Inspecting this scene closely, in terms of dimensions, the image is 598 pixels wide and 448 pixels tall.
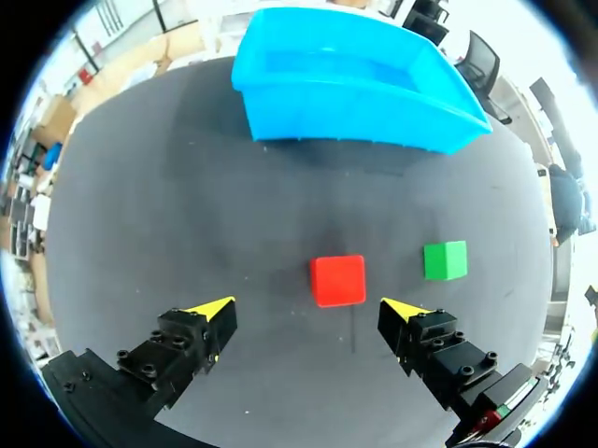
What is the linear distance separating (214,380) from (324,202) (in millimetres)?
177

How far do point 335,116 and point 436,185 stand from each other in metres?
0.125

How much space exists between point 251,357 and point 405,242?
0.157 m

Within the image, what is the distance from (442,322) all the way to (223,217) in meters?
0.148

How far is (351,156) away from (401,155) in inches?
2.12

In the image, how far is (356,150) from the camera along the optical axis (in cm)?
16.1

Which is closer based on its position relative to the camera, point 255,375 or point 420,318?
point 420,318

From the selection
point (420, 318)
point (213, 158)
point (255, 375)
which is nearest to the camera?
point (420, 318)

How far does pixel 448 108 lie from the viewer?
99mm

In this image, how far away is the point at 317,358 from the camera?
12.9cm

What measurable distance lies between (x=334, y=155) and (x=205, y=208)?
11.3cm

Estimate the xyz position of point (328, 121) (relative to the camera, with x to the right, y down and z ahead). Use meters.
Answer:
(0.016, -0.082, 0.135)

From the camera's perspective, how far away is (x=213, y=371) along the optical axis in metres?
0.117

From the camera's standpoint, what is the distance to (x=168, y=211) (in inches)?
5.27

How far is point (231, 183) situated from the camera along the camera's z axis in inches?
5.66

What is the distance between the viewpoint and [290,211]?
14.5 cm

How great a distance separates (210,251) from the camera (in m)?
0.134

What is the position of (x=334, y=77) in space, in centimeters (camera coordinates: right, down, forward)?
(1.5, -8.8, 9.0)

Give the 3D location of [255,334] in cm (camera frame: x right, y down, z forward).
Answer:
(-3.8, 7.9, 12.7)

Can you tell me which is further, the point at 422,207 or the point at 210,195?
the point at 422,207

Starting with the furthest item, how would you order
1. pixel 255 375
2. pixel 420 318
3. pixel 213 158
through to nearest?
pixel 213 158 > pixel 255 375 > pixel 420 318

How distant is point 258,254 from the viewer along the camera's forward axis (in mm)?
138
